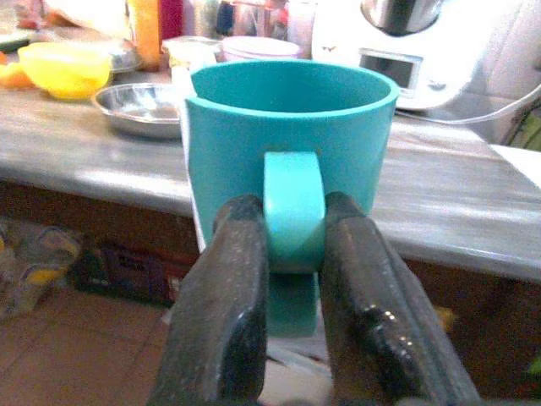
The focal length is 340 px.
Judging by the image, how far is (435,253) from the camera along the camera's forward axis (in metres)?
0.30

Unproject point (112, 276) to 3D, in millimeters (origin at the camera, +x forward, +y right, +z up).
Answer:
(1077, -504, -245)

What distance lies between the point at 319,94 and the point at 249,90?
31 mm

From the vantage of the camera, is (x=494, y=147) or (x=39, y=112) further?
(x=494, y=147)

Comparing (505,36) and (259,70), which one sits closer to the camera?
(259,70)

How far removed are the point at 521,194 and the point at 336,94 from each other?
396mm

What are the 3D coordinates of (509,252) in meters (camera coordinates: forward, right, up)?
(0.308, 0.212, -0.049)

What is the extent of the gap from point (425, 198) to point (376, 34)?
1.424ft

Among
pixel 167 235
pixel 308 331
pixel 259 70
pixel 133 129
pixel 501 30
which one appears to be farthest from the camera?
pixel 501 30

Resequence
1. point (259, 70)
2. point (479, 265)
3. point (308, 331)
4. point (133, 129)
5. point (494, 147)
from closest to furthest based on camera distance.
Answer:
point (308, 331)
point (259, 70)
point (479, 265)
point (133, 129)
point (494, 147)

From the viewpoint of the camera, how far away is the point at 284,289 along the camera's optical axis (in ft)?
0.30

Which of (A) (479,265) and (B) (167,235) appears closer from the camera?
(A) (479,265)

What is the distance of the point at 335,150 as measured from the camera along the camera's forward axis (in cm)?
9.6

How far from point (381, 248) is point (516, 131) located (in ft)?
3.32

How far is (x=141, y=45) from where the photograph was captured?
2.198 ft

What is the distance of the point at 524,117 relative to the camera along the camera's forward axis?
2.779ft

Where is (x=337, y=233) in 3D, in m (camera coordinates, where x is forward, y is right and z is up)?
(0.075, 0.014, -0.008)

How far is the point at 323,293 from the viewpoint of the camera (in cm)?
8.0

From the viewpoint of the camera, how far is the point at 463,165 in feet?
1.61

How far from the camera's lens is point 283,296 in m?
0.09

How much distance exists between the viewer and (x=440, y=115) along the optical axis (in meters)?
0.67

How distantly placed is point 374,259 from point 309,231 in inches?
0.73

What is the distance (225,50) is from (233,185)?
2.079ft
